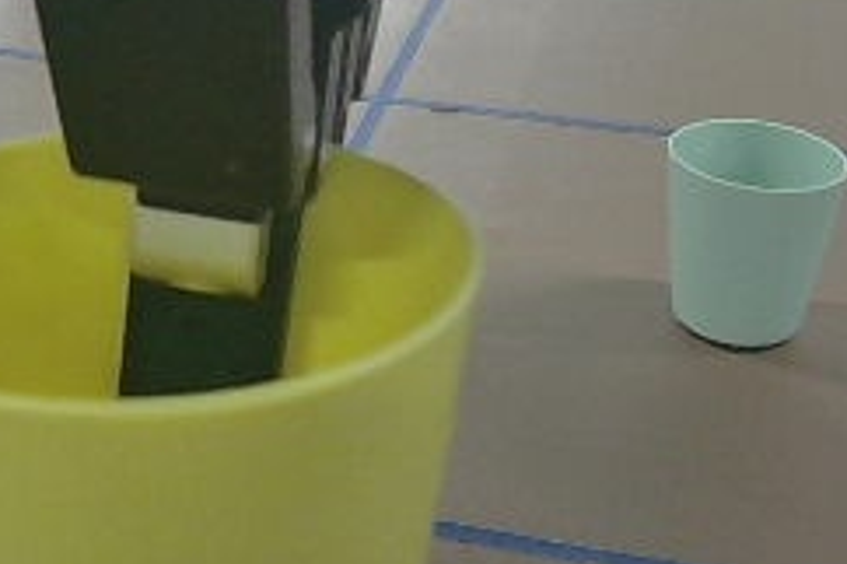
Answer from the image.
the green cup seen at 757,187 broader than 0.04 m
Write 1 for yes and 0 for no.
=> 1
What's the range from the camera to the green cup seen at 757,187?
=> 0.691 m
What's the overall length of the green cup seen at 757,187?
=> 0.105 m
